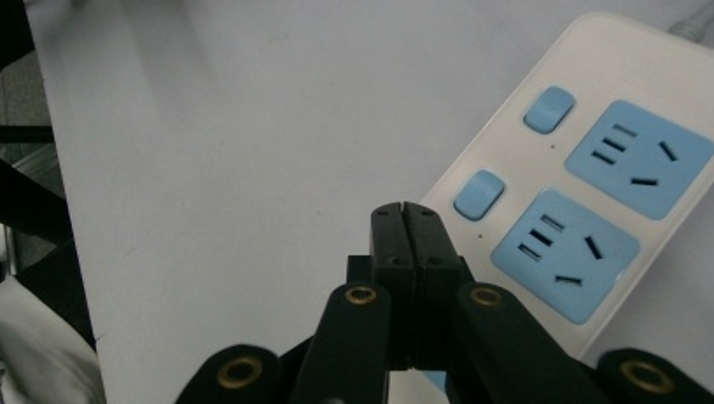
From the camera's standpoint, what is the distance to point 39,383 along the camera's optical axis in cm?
29.1

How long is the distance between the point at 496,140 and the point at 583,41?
0.053 m

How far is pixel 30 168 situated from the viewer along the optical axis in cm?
122.5

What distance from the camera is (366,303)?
6.7 cm

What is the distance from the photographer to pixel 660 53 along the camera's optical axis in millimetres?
135

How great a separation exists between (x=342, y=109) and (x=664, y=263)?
6.06 inches

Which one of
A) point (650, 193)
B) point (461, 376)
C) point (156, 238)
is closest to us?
point (461, 376)

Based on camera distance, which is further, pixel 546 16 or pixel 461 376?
pixel 546 16

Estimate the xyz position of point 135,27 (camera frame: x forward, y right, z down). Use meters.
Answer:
(0.273, -0.158, -0.125)

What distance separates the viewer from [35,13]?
310 mm

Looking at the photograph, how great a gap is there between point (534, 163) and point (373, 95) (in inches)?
3.68

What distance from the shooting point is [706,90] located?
0.127 meters

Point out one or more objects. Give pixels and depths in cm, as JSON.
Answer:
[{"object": "blue switch", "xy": [480, 195], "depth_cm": 13.4}]

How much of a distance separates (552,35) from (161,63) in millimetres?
233

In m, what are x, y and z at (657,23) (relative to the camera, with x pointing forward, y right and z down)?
(0.168, 0.134, -0.080)

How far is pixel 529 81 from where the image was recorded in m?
0.145

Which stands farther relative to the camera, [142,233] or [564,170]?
[142,233]

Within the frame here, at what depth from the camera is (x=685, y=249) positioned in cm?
13.8
